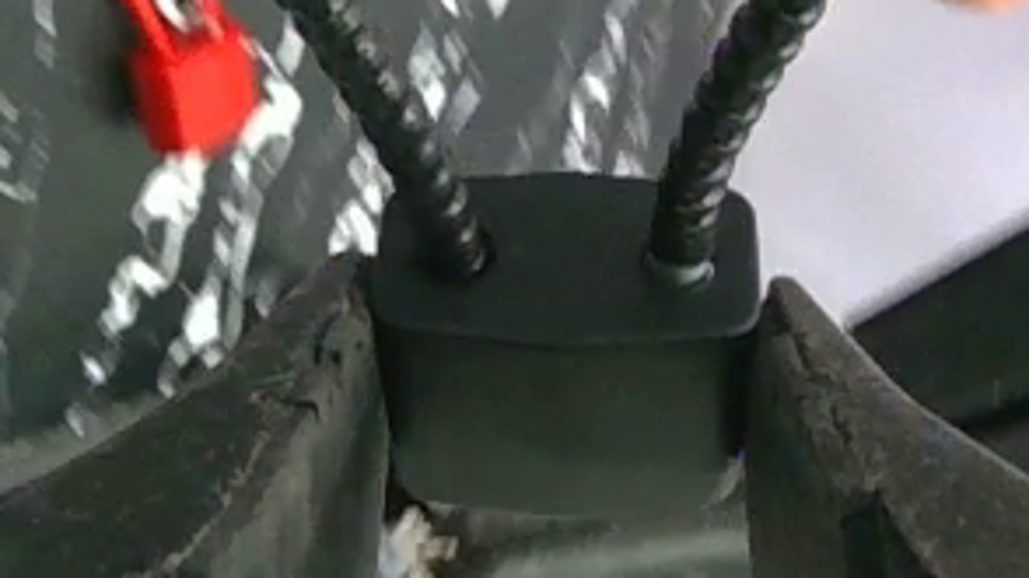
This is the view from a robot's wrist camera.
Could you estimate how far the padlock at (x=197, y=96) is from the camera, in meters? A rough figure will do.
The padlock at (x=197, y=96) sits about 0.44 m away.

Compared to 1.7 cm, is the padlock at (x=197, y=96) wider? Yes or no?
Yes.

